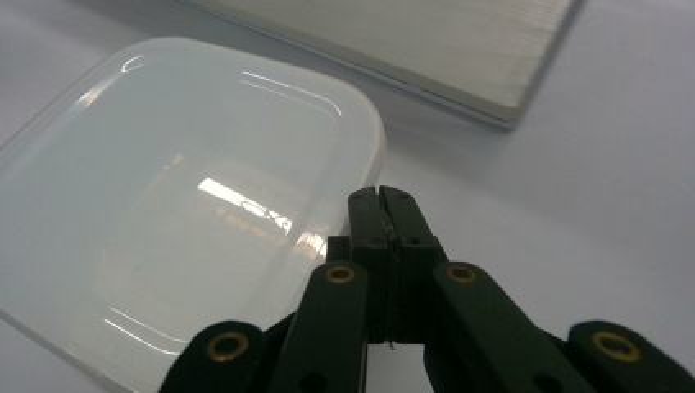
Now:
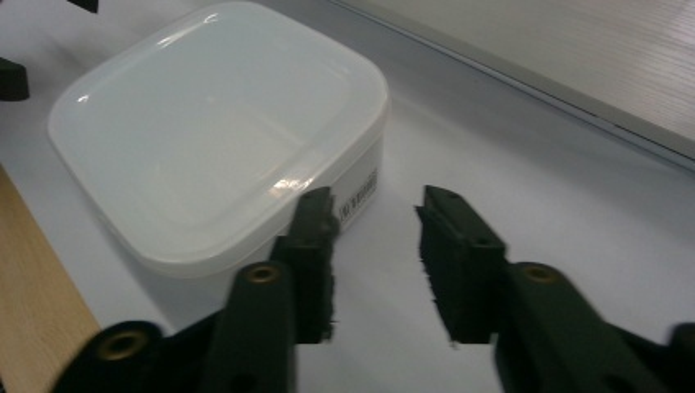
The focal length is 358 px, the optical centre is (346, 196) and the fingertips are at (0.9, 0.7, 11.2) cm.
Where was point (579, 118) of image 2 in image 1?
[394, 86]
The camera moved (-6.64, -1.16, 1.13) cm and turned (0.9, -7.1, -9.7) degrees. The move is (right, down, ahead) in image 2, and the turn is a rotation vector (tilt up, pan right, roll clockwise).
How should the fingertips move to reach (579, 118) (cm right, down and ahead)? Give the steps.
Same point in image 1: (394, 86)
Lens distortion: small
Corrected for the turn = (394, 86) rotated by (-0.9, 7.1, 9.7) degrees = (458, 103)
Parallax in x = 458 - 579 = -121 px
Pixels from centre = 458 - 346 = 112 px
Depth = (focal length · move right - pixels from centre · move ahead) / parallax = (358 · (-6.64) - 112 · 1.13) / (-121) = (-2377.12 - 126.56) / (-121) = -2503.68 / (-121) = 20.7 cm
Right of the camera = (x - centre x) · depth / focal length = (579 - 346) · 20.7 / 358 = 13.5 cm
Down from the camera = (y - centre y) · depth / focal length = (118 - 196) · 20.7 / 358 = -4.5 cm
From the fingertips = (right, down, depth) - fingertips = (13.5, -4.5, 20.7) - (0.9, 0.7, 11.2) = (12.6, -5.2, 9.5) cm
Between the fingers? no
